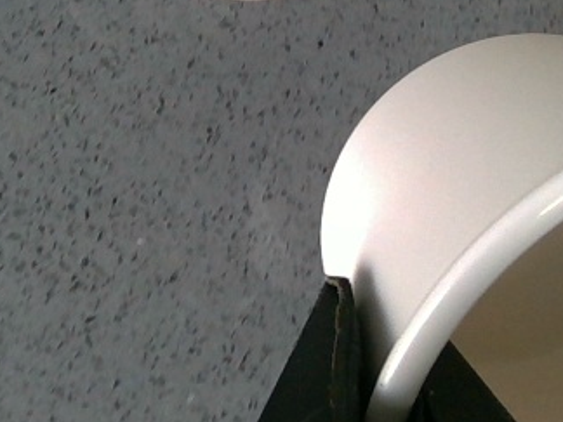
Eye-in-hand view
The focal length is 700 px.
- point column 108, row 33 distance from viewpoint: 23.6cm
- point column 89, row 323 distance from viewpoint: 23.7cm
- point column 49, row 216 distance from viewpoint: 23.5cm
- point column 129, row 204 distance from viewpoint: 23.8cm
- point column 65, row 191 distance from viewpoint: 23.5cm
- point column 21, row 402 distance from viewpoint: 23.5cm
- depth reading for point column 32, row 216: 23.4cm
